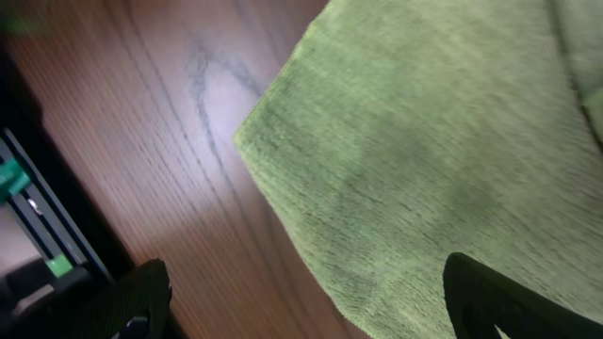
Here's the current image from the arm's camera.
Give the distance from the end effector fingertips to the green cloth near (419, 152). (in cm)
about 12.9cm
